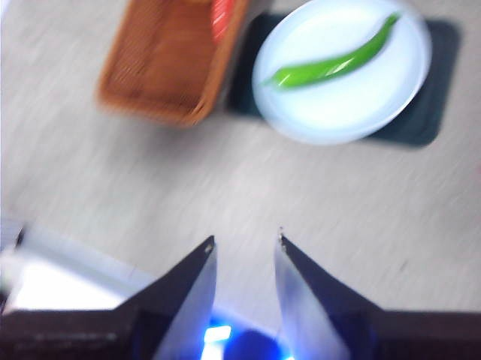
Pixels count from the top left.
Where would the pepper be in the camera's coordinate system (x right, y down, z forward)? Give x, y, z in centimetres. -> (10.5, -13.9, 40.7)
